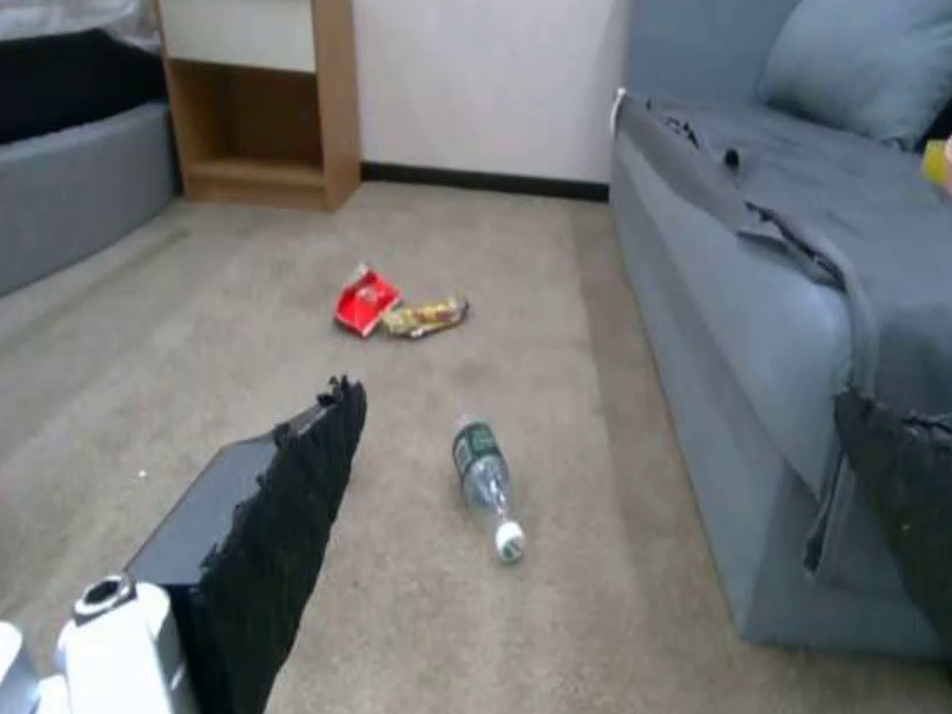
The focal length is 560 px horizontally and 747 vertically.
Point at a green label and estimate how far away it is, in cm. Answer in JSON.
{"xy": [474, 445], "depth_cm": 70.2}
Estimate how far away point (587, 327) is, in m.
1.150
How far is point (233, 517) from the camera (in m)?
0.076
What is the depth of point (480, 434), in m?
0.713
